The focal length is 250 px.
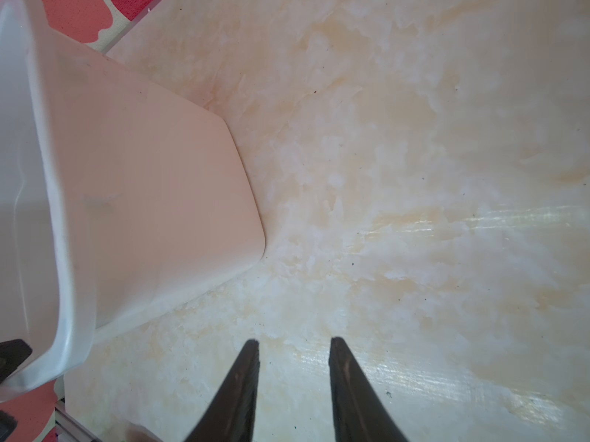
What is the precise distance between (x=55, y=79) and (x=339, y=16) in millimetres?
226

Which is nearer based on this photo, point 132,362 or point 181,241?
point 181,241

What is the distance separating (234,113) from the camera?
0.972 feet

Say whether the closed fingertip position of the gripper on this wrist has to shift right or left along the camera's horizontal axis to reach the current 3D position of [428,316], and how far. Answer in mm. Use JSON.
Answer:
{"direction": "right", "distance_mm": 107}

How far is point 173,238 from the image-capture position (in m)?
0.176

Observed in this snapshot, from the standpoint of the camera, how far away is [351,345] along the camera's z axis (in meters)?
0.231

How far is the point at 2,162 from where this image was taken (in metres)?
0.266

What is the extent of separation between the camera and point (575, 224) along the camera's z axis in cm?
15.8

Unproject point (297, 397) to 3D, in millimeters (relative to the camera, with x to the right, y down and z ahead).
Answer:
(2, 171, 262)

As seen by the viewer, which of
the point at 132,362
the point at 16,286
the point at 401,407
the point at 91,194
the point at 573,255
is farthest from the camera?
the point at 132,362

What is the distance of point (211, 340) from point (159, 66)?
38.2 centimetres

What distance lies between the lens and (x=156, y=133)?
19.7 centimetres

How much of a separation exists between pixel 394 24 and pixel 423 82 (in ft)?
0.183

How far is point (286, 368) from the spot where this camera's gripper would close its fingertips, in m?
0.197

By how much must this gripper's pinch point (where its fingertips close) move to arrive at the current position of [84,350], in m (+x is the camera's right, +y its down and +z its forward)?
(-0.104, 0.012, 0.028)

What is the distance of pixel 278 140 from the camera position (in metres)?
0.266

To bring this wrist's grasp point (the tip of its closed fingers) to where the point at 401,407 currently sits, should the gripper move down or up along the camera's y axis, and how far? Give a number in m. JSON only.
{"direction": "down", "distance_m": 0.097}

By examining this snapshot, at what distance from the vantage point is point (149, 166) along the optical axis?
17.8 cm

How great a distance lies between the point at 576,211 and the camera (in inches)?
6.22

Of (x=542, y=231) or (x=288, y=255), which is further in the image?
(x=288, y=255)

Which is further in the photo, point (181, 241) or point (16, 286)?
point (16, 286)

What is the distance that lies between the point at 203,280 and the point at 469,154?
226mm

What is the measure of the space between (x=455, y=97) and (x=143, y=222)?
0.238m

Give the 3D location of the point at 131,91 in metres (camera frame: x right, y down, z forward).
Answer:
(-0.131, -0.097, 0.193)

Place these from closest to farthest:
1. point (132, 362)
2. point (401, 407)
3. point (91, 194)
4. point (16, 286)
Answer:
point (91, 194), point (401, 407), point (16, 286), point (132, 362)

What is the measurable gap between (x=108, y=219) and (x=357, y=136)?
0.197 m

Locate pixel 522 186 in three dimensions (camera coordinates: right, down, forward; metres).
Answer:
(0.154, -0.022, 0.170)
